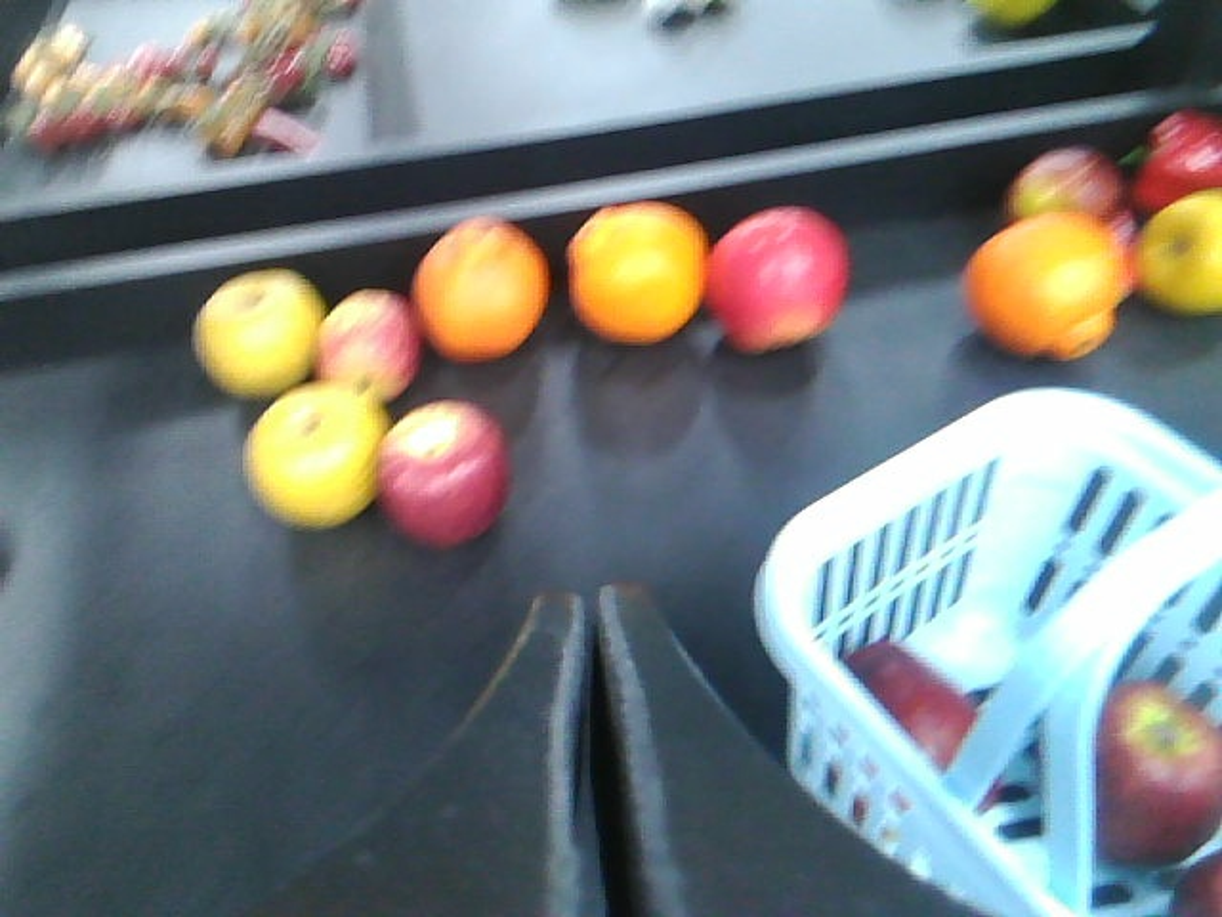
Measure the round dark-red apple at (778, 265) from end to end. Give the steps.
True size ≈ 9.5 cm
Endpoints: (778, 207), (778, 348)
Size in pixels = 348 - 207 = 141 px
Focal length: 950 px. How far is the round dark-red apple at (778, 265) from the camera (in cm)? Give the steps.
Depth = focal length * true size / size in pixels = 950 * 9.5 / 141 = 64.0 cm
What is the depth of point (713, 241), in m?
0.76
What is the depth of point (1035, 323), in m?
0.62
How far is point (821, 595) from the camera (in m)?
0.42
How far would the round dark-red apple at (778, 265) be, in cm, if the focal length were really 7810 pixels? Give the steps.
Depth = focal length * true size / size in pixels = 7810 * 9.5 / 141 = 526.2 cm
